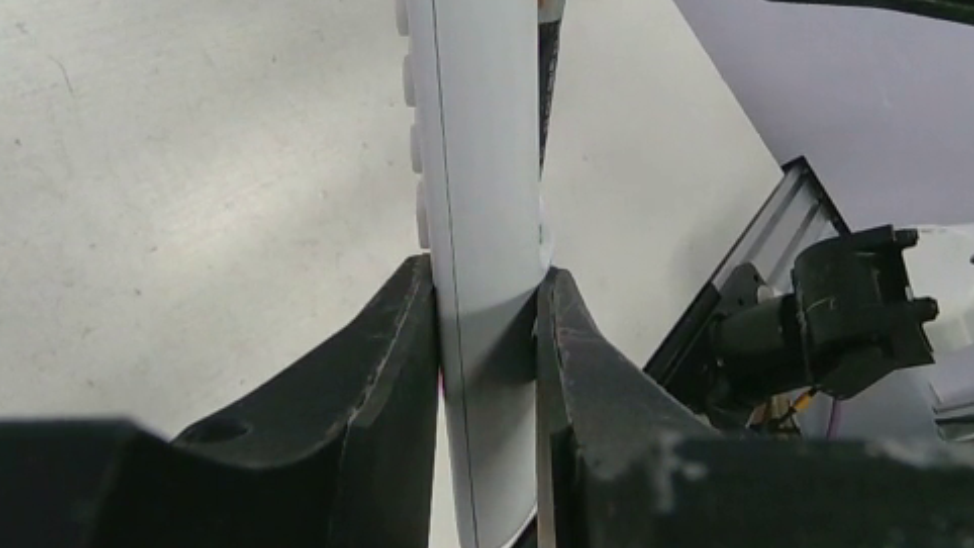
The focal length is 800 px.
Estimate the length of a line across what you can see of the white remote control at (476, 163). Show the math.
Physical size ≈ 1.8 cm
Edges: (416, 164), (537, 163)
Size in pixels = √((537 - 416)² + (164 - 163)²) = 121 px
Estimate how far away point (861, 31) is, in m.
0.713
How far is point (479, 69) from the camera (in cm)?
10.8
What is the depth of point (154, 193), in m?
0.336
